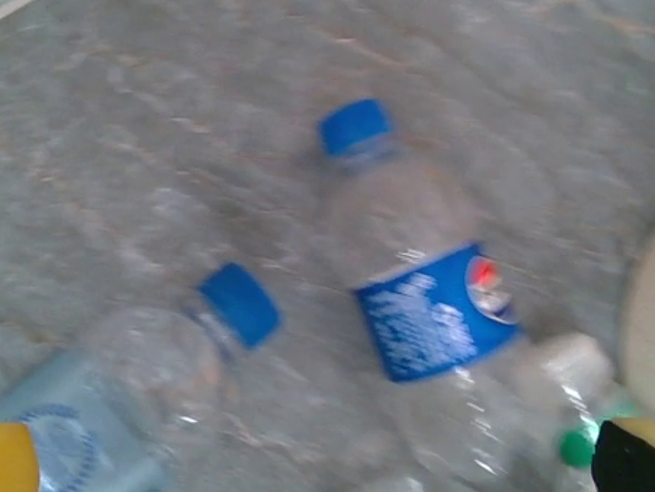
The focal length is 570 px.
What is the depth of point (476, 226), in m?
0.29
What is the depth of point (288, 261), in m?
0.26
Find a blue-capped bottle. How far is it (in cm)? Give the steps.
Position in the image: (121, 408)
Edge pixels: (61, 352), (170, 477)
Size in pixels = √((170 − 61)² + (477 − 352)²) = 166 px
Actual size ≈ 5.3 cm
Depth = focal length × actual size ÷ size in pixels = 570 × 5.3 ÷ 166 = 18.2 cm
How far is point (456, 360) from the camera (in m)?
0.21
